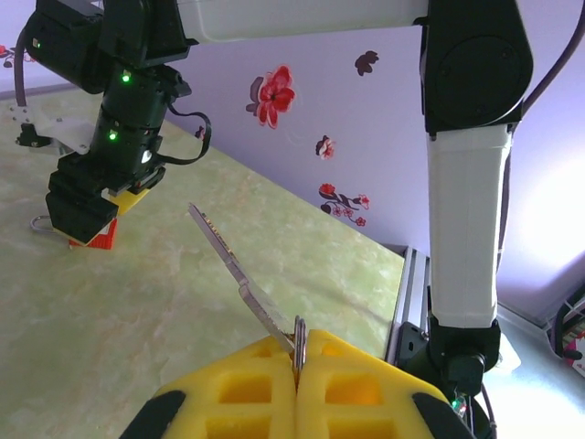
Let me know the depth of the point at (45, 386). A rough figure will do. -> 30 centimeters
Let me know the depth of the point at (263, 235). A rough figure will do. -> 57 centimeters
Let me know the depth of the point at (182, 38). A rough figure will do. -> 28 centimeters
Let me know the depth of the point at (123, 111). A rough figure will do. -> 32 centimeters
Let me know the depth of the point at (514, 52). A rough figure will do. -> 22 centimeters
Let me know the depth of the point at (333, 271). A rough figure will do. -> 56 centimeters
